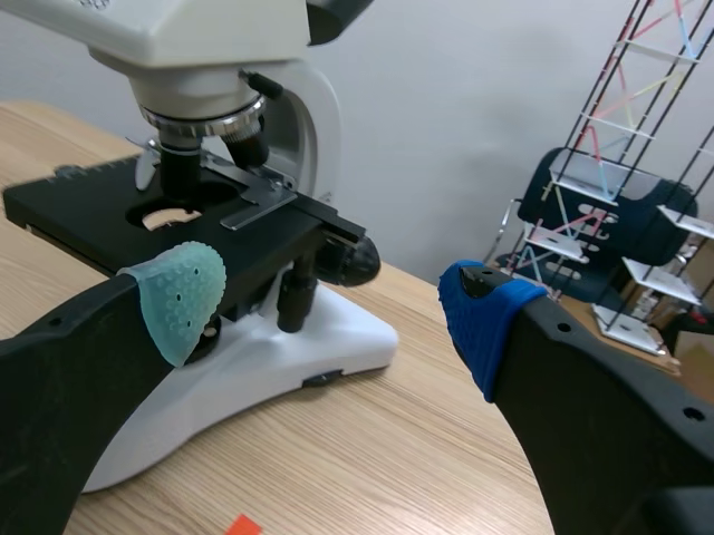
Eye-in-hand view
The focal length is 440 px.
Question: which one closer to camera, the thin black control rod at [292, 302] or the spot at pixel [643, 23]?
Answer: the thin black control rod at [292, 302]

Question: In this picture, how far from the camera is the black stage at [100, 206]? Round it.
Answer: 24 cm

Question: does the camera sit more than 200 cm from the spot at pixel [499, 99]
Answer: no

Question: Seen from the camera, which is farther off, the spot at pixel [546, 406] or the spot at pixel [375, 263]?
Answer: the spot at pixel [375, 263]

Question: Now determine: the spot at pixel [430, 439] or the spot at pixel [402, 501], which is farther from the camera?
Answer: the spot at pixel [430, 439]

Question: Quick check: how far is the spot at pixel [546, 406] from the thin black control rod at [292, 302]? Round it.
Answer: 26 cm

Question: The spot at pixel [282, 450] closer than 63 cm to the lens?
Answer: yes

